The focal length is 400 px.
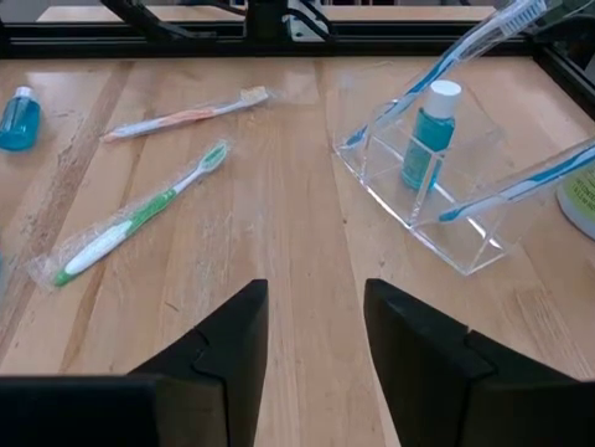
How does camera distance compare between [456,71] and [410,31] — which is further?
[410,31]

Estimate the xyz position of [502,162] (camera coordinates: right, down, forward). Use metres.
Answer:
(0.201, -0.060, 0.402)

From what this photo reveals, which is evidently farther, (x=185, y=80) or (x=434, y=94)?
(x=185, y=80)

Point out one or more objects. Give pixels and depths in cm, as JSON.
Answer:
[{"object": "small blue toothpaste tube", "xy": [429, 130], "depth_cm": 31.3}]

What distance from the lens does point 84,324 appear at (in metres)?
0.26

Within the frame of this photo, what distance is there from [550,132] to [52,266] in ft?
1.63

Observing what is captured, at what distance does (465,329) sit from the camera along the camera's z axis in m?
0.08

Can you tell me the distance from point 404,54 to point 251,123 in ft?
0.85

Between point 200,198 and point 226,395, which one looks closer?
point 226,395

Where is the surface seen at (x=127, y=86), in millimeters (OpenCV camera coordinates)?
(-207, -166, 475)

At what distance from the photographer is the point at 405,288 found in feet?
0.97

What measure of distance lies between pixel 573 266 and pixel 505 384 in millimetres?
318

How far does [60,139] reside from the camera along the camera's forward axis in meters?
0.40

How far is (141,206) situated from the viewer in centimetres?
33.0

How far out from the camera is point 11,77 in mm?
482

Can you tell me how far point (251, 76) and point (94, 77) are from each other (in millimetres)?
195

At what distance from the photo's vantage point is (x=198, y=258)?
305 millimetres

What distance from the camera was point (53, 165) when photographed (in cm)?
37.1
